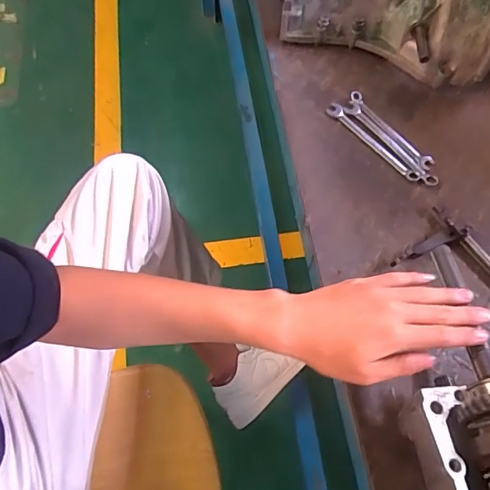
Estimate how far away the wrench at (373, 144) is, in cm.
60.2
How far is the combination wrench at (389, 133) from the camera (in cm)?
61.9
